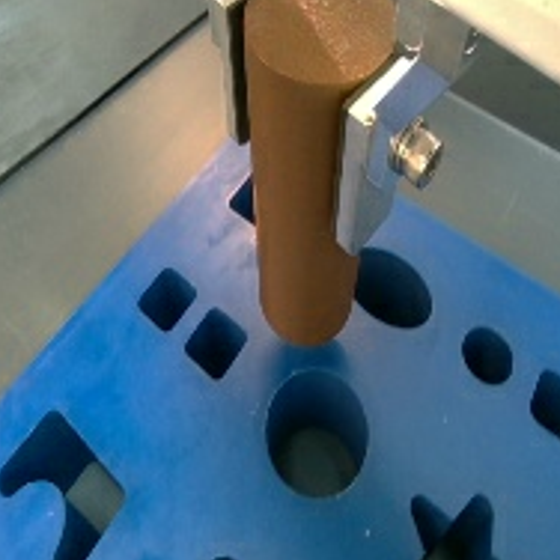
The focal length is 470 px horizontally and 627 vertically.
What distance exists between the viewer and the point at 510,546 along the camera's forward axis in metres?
0.175

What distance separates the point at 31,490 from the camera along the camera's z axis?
0.629 ft

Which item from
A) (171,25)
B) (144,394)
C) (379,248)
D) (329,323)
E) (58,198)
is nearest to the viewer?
(329,323)

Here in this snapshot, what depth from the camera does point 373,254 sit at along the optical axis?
24.4cm

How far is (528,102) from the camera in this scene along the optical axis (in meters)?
0.349

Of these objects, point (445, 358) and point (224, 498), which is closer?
point (224, 498)

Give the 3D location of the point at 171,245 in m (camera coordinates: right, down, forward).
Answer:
(-0.057, -0.014, 0.246)

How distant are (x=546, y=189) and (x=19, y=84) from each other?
391 mm

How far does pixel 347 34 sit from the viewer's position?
11.4 cm

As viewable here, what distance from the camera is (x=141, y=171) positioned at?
343mm

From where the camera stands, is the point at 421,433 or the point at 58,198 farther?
the point at 58,198

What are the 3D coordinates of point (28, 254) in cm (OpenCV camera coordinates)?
(-16.9, -1.3, 31.2)

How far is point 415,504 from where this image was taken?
18.9cm

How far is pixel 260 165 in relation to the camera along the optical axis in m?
0.135

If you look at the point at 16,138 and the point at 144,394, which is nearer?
the point at 144,394

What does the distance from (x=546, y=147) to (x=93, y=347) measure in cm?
32.2

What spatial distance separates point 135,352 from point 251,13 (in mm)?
140

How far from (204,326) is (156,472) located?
0.056 meters

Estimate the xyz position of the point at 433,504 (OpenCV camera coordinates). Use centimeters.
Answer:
(6.0, 6.6, 18.3)

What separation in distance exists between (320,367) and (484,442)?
0.072m

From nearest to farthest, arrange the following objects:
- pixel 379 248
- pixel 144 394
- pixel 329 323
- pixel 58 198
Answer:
1. pixel 329 323
2. pixel 144 394
3. pixel 379 248
4. pixel 58 198

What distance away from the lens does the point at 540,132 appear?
0.338 meters

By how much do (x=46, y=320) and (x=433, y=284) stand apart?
0.751 ft
